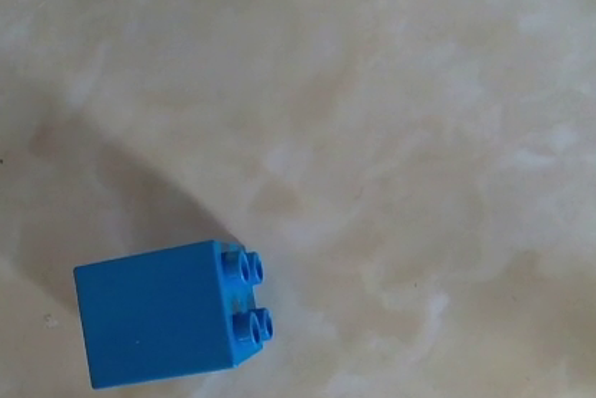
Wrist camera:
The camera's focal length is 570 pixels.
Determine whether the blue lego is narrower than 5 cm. Yep
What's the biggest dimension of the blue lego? Somewhere around 4.6 cm.
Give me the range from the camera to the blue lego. Approximately 13.8 cm.
